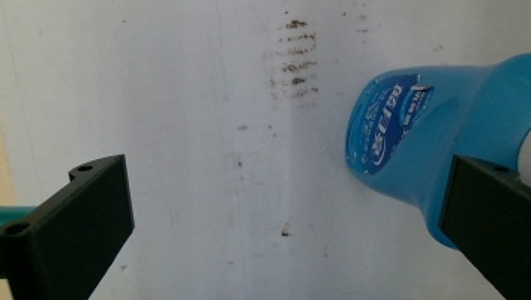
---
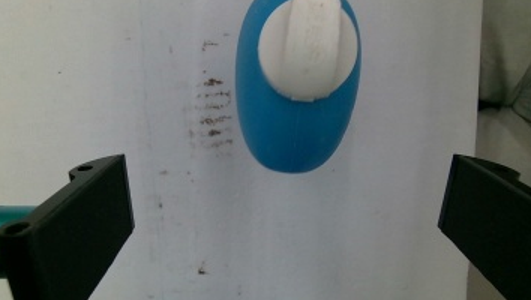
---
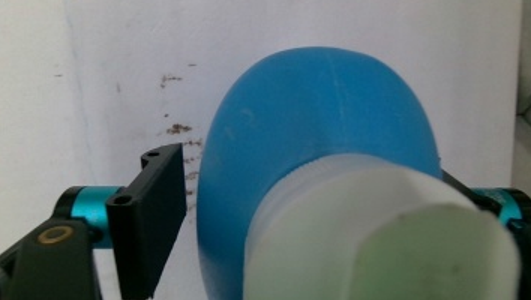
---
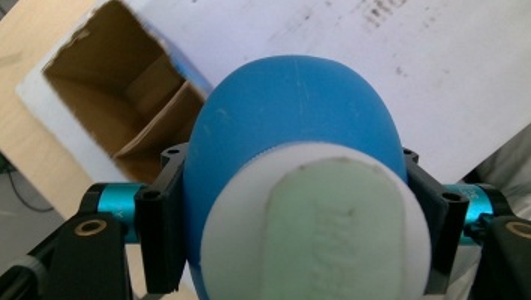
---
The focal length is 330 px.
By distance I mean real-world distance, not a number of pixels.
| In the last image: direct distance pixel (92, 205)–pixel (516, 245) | 9.9 centimeters |
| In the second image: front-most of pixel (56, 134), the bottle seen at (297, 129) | the bottle seen at (297, 129) |
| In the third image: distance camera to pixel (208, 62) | 21.8 centimeters |
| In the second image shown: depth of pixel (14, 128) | 29.8 centimeters |
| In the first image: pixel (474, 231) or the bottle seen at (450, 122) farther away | the bottle seen at (450, 122) |
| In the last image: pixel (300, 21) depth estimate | 42.6 centimeters |
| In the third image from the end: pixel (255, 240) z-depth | 30.9 centimeters |
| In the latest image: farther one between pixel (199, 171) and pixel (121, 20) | pixel (121, 20) |
